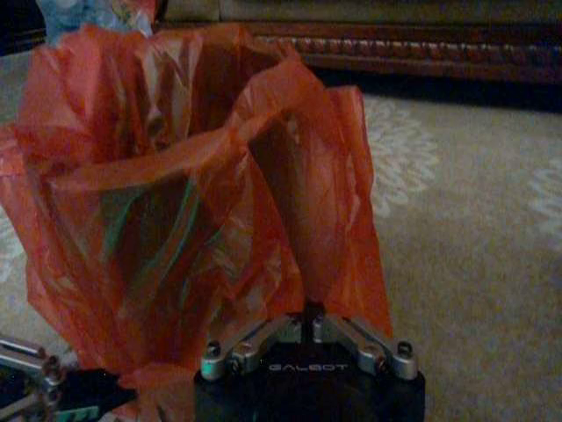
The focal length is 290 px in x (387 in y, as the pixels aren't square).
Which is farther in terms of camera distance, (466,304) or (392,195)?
(392,195)

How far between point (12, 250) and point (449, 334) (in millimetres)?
729

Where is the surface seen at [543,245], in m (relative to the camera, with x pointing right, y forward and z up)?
(0.409, 0.445, -0.035)

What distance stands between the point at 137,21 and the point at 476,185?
110.1cm

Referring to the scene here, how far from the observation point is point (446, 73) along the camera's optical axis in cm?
66.3

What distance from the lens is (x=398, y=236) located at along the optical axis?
0.487m

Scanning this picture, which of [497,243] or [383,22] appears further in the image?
[383,22]

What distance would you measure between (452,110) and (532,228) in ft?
1.135

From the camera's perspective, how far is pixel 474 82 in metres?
0.824

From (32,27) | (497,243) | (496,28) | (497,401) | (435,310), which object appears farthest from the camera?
(32,27)

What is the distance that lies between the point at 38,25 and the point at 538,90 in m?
2.304

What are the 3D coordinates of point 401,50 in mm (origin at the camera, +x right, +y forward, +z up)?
(283, 681, 298)

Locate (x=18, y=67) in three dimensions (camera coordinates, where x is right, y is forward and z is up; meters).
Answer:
(-1.246, 1.338, 0.525)

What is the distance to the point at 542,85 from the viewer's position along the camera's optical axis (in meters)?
0.769

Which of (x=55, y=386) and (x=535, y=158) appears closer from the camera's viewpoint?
(x=55, y=386)

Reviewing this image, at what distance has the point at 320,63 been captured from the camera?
2.532 ft

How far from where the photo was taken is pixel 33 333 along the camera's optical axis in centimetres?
40.4

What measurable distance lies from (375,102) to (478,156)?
0.292m

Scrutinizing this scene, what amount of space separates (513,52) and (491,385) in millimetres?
543

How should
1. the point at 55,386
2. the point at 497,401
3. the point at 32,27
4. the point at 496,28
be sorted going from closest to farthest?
the point at 55,386 < the point at 497,401 < the point at 496,28 < the point at 32,27

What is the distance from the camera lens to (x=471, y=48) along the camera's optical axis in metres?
0.622

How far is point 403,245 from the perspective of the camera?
1.557 ft

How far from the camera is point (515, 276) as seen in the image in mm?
417
